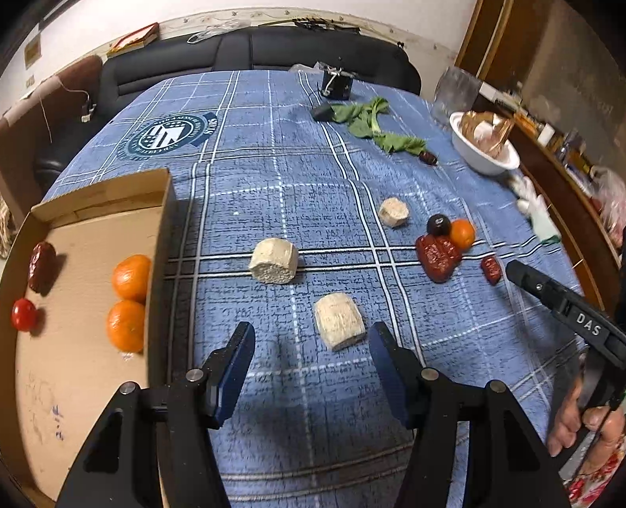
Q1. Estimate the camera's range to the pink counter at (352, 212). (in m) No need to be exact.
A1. I can't tell, because I don't see any pink counter.

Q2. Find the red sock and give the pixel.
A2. I don't see a red sock.

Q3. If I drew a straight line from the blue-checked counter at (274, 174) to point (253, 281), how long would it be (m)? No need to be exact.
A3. About 0.11 meters apart.

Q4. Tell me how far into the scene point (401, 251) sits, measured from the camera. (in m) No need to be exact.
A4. It's about 0.21 meters away.

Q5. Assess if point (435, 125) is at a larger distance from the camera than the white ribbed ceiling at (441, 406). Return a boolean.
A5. I don't see a white ribbed ceiling.

